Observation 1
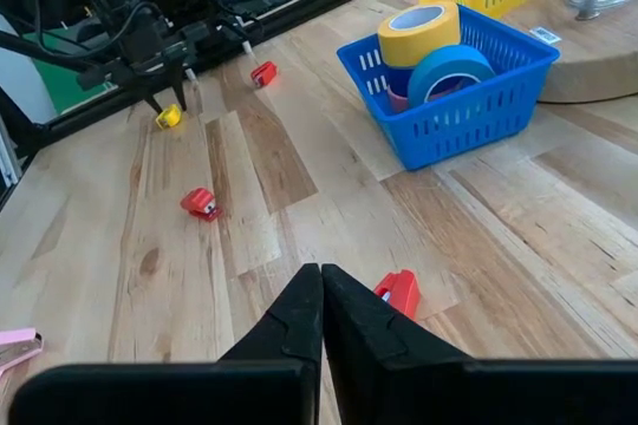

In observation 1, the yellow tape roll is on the right.
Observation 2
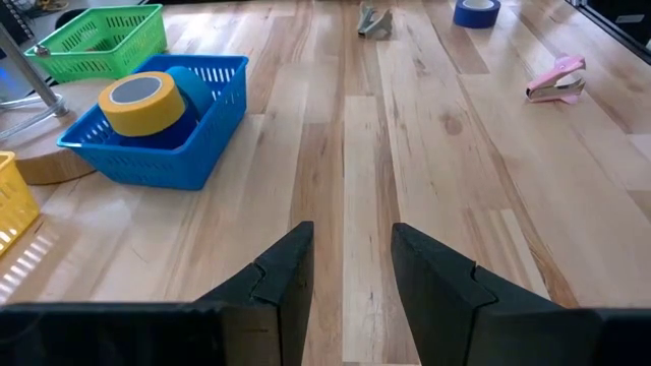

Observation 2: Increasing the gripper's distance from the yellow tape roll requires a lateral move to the right.
